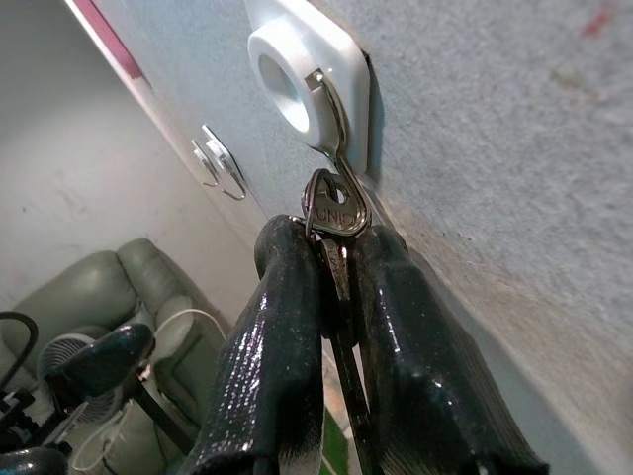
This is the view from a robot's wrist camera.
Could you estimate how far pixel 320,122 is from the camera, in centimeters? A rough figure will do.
9 centimeters

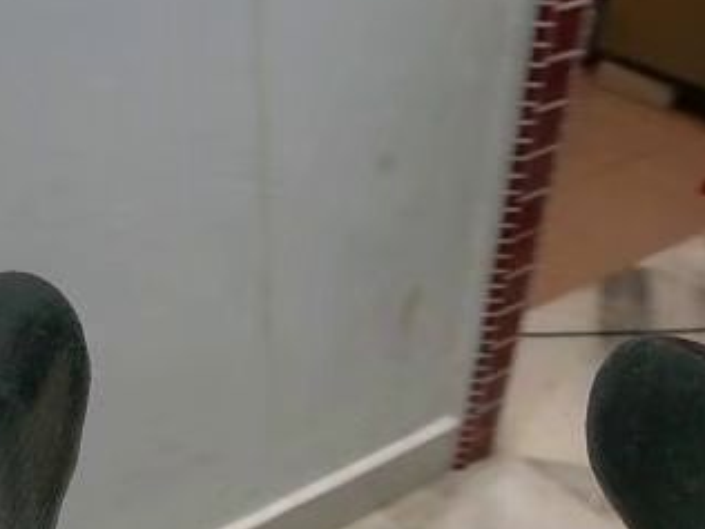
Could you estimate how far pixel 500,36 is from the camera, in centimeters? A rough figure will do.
93 centimeters

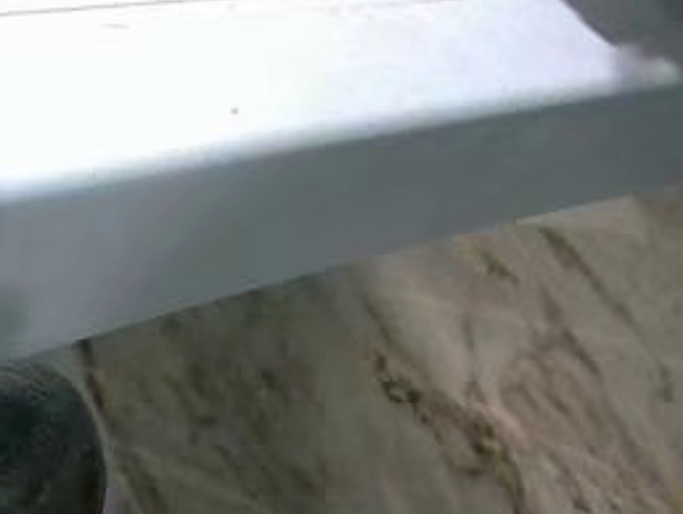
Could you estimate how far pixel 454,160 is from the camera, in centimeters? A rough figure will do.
21 centimeters

